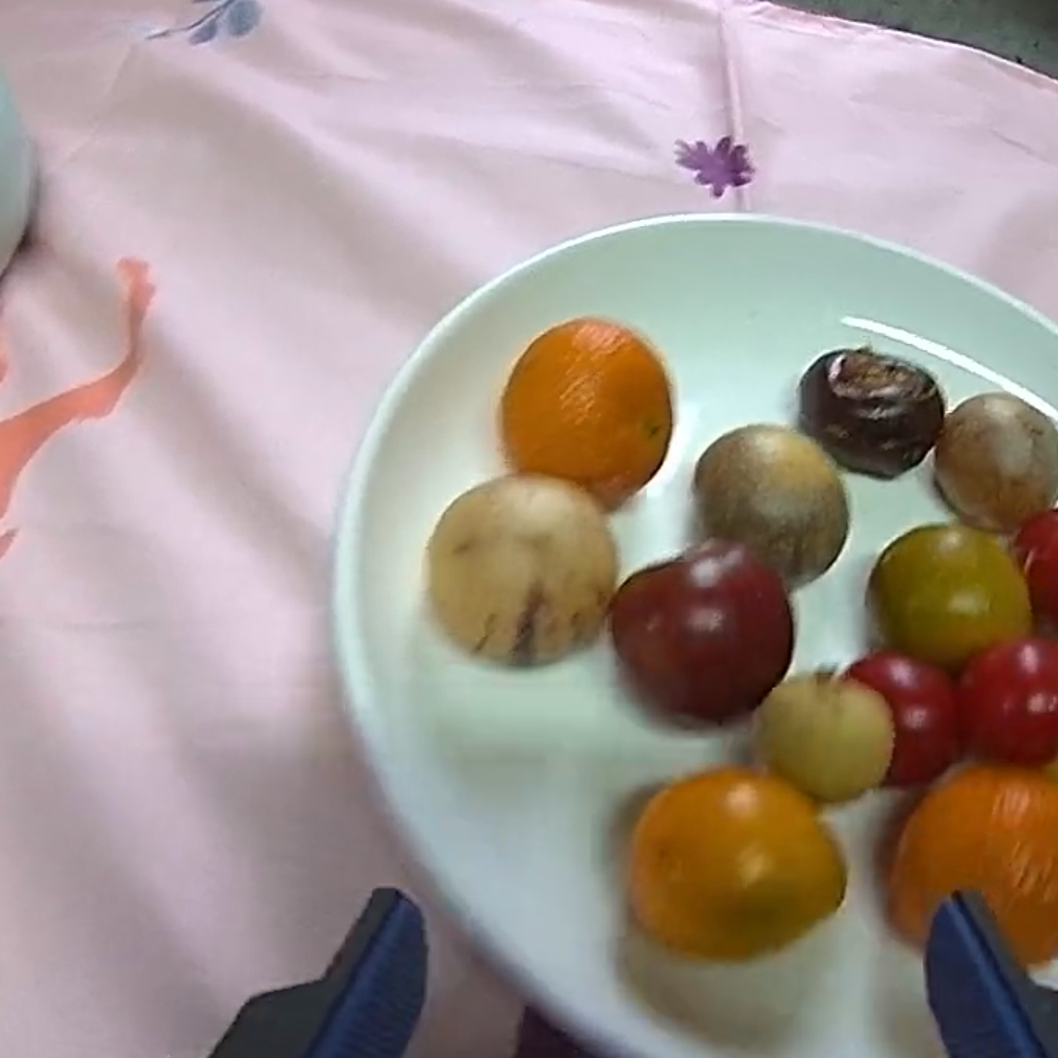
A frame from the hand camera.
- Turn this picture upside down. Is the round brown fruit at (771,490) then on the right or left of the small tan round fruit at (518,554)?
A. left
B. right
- A. left
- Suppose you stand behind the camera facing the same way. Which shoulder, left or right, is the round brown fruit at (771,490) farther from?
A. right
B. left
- B. left
